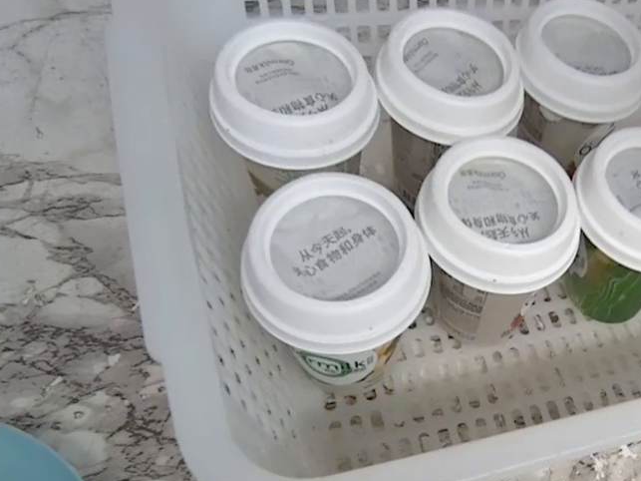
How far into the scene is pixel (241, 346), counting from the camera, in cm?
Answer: Looks like 26 cm.
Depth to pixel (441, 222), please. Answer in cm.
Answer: Roughly 28 cm.
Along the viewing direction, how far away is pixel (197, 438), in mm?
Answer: Pixel (197, 438) sits about 212 mm away.
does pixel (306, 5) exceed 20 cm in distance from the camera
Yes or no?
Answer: yes
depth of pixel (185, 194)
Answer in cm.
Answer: Around 26 cm.
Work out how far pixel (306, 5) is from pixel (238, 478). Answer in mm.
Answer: Just about 235 mm.
